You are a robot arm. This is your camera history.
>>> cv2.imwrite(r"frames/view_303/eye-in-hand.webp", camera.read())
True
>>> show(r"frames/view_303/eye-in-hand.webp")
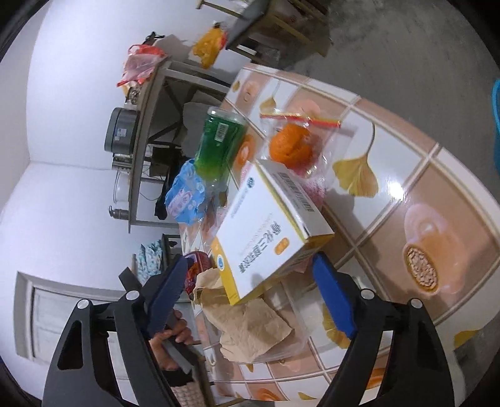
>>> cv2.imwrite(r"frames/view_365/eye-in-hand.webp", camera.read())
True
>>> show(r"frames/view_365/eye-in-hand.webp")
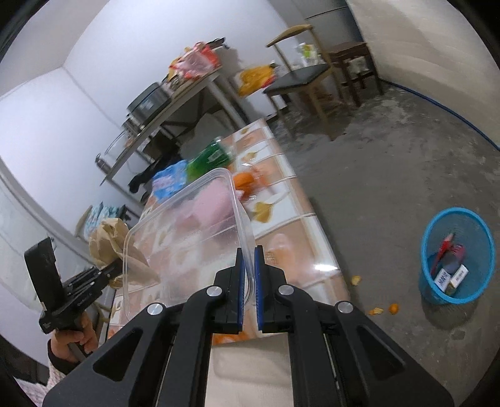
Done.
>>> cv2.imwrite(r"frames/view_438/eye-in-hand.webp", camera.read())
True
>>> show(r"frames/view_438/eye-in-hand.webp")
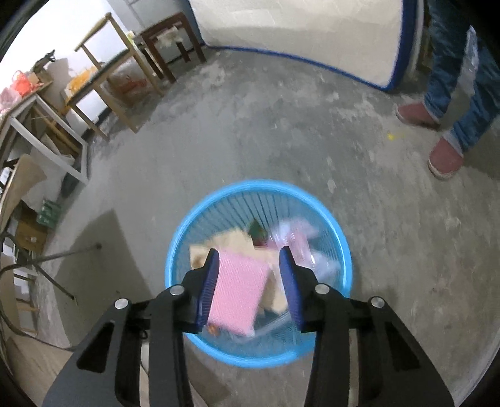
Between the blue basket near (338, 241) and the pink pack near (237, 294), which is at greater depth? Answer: The pink pack
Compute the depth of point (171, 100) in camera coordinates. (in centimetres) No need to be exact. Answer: Approx. 88 cm
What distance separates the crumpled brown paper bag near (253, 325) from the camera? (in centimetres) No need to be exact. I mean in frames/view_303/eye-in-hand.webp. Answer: Approx. 19 cm
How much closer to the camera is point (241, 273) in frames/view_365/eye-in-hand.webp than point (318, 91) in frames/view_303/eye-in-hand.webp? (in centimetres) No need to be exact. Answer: 9 cm
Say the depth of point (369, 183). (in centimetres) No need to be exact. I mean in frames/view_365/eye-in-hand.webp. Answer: Approx. 74 cm
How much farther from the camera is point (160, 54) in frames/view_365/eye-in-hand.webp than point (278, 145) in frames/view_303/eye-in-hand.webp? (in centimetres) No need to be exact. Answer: 131 cm
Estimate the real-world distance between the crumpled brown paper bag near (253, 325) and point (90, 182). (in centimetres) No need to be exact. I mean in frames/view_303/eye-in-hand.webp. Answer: Approx. 261 cm
